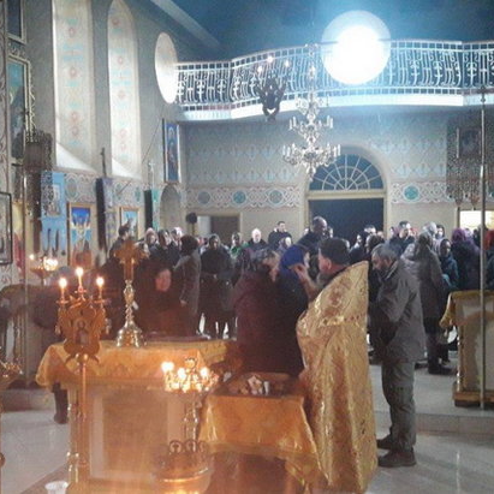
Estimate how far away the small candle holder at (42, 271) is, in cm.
569.1
